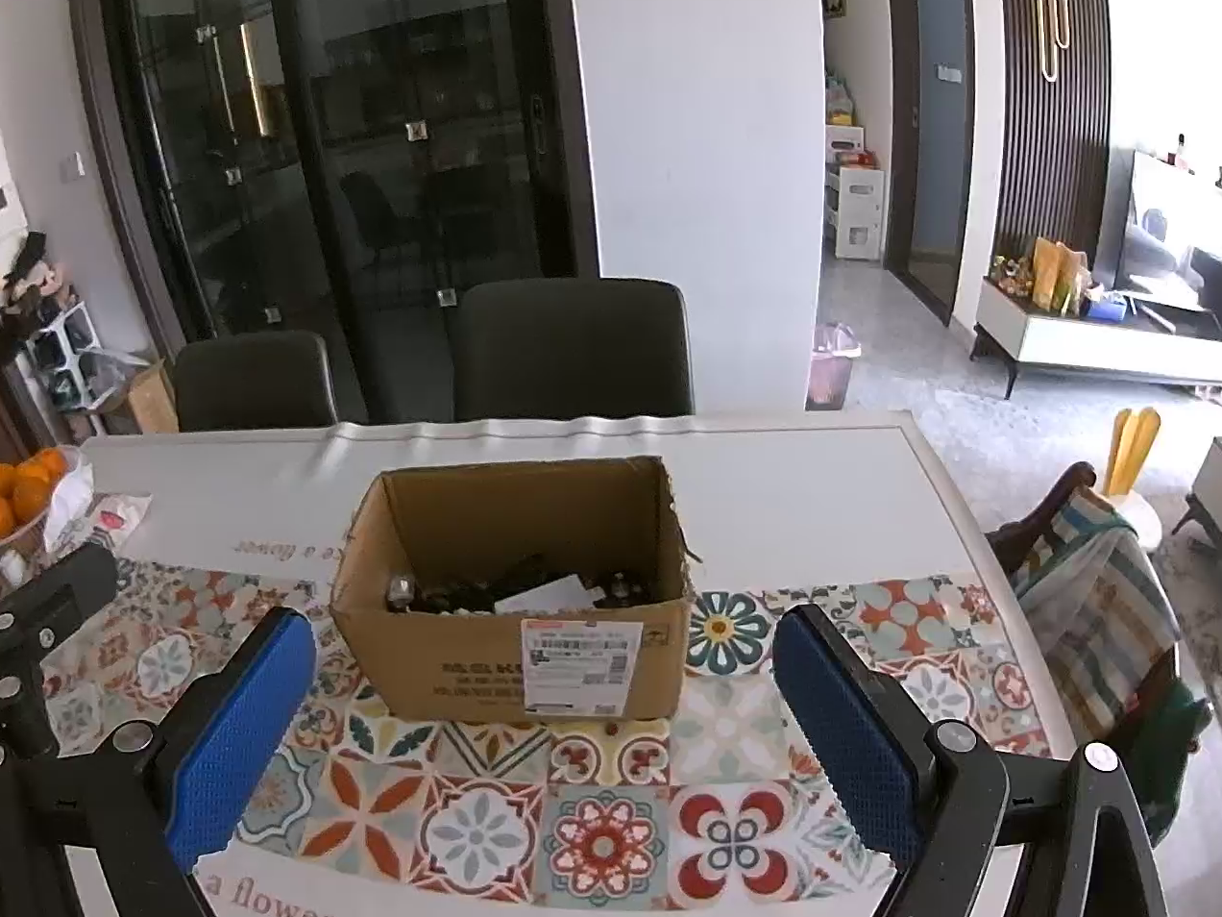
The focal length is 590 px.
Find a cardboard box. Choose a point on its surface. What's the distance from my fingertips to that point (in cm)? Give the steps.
Where the fingertips would meet: pixel (548, 610), depth ≈ 12.9 cm
Cardboard box: pixel (595, 516), depth ≈ 49.0 cm
Ahead = object depth − fingertip depth = 49.0 − 12.9 = 36.1 cm
Right of the fingertips ≈ 4.2 cm
Down from the fingertips ≈ 2.1 cm
Straight-line distance = √(ahead² + right² + down²) = √(36.1² + 4.2² + 2.1²) = 36.4 cm
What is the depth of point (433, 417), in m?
1.994
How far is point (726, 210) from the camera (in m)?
1.376
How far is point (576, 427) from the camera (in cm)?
77.9
